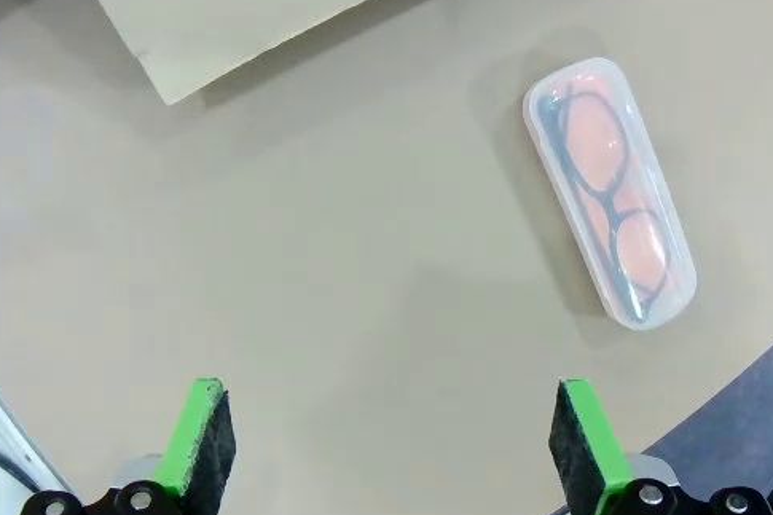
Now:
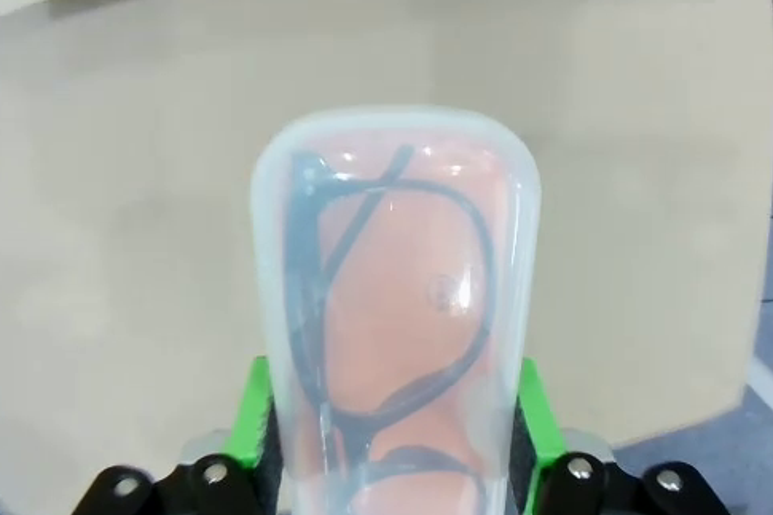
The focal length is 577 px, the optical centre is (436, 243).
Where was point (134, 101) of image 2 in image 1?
[317, 162]
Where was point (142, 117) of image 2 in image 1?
[329, 174]
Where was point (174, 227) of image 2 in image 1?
[387, 267]
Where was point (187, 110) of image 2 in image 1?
[371, 154]
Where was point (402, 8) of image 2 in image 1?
[519, 14]
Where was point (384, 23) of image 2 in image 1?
[511, 29]
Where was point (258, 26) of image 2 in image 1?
[412, 61]
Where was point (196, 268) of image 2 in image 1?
[418, 299]
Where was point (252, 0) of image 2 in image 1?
[399, 41]
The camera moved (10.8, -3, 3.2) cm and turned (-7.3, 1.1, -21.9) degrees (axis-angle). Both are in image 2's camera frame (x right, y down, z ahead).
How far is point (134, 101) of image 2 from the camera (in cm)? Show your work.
Same point in image 1: (317, 162)
Lens distortion: too large to triangulate
Depth by eye ≈ 25.2 cm
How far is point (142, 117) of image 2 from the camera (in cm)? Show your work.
Same point in image 1: (329, 174)
Lens distortion: too large to triangulate
Depth by eye ≈ 25.6 cm
